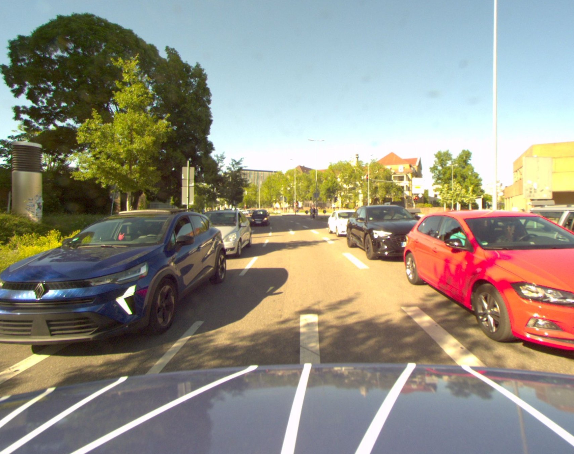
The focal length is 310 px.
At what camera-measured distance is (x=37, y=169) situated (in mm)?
14106

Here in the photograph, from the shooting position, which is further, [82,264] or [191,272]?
[191,272]

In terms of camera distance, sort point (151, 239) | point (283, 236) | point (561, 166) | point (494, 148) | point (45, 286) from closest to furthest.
point (45, 286)
point (151, 239)
point (494, 148)
point (283, 236)
point (561, 166)

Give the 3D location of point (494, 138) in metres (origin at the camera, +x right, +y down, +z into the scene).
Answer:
(9.39, -4.00, 13.02)

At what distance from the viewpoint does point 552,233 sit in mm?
3996

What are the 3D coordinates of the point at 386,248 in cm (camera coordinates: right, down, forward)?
(277, 59, 829)

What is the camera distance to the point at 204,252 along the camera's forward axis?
5.69 metres

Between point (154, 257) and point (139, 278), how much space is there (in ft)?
1.83

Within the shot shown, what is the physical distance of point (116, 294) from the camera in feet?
11.5

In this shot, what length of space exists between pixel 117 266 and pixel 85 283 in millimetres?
454

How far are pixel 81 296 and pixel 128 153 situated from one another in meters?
6.74

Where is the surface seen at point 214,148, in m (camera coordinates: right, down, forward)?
(-7.60, -8.48, 33.14)

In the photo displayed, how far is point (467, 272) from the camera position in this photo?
12.3 feet

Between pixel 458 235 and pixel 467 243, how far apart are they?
634 millimetres

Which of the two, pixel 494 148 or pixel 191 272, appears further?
pixel 494 148

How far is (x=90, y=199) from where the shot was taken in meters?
37.1

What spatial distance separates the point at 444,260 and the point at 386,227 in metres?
4.53

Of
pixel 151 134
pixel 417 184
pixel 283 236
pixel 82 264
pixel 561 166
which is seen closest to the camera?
pixel 82 264

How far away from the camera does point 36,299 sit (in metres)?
3.26

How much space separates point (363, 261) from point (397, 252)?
1.64m

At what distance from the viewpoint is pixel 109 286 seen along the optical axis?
11.4 feet

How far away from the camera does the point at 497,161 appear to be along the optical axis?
1301 centimetres

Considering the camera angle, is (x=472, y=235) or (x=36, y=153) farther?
(x=36, y=153)
